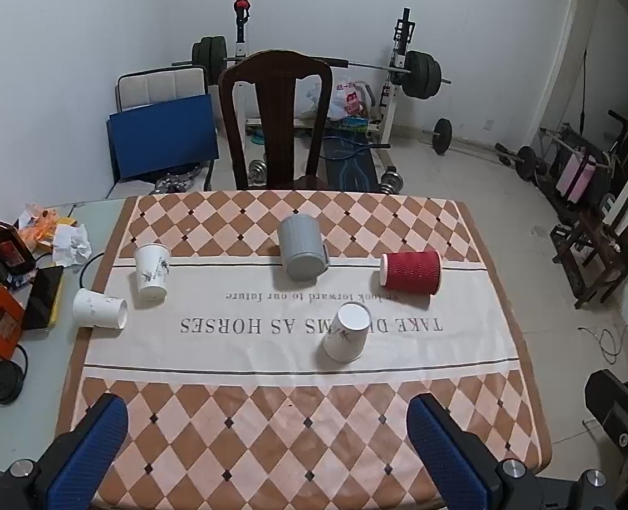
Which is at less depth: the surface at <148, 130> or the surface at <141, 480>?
That's the surface at <141, 480>.
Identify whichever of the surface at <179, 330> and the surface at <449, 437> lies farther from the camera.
The surface at <179, 330> is more distant.
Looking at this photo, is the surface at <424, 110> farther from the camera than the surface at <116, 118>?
Yep
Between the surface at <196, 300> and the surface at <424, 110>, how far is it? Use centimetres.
About 256.8 cm apart.
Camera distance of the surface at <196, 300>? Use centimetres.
Around 59.6 cm.
